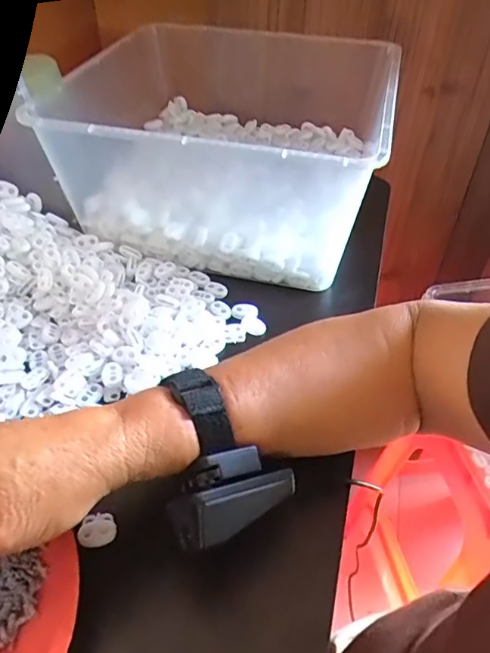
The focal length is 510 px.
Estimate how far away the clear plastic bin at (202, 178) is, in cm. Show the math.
Opposite edges: (16, 118), (395, 118)
Real size ~ 39.9 cm
Size in the image = 395 - 16 = 379 px
Distance = focal length * real size / size in the image = 510 * 39.9 / 379 = 53.7 cm
